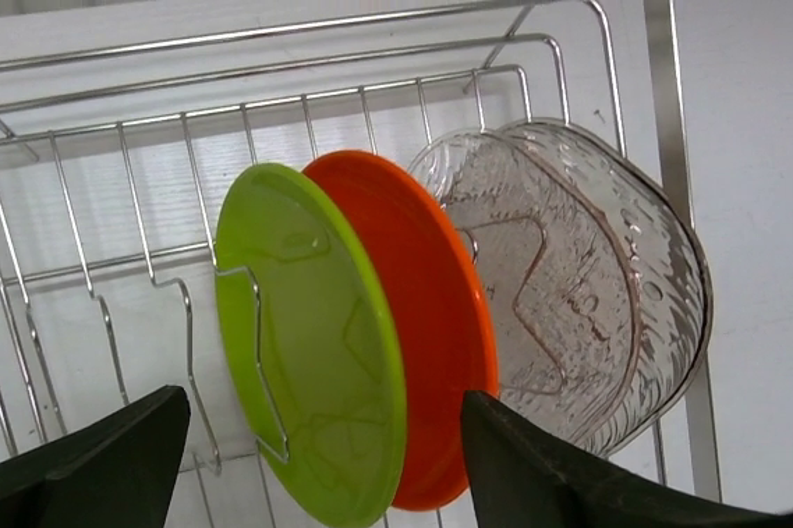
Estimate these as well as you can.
**Quick question: the orange plate at pixel (414, 247) or the lime green plate at pixel (330, 351), which is farther from the gripper's fingertips?**
the orange plate

**Which lateral direction should the end effector move to get clear of the dish rack at pixel (89, 300)?**
right

**to bring the dish rack at pixel (89, 300) to the lime green plate at pixel (330, 351), closer to camera or farther from camera?**
closer

